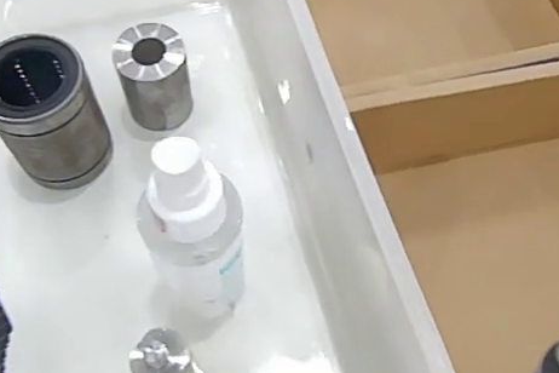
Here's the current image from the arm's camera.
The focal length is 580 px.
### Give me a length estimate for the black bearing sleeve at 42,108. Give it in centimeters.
8.1 cm

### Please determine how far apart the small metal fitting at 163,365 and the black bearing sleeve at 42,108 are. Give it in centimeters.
12.8 cm

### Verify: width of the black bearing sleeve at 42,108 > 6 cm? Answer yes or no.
No

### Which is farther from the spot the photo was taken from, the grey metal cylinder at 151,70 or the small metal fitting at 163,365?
The grey metal cylinder

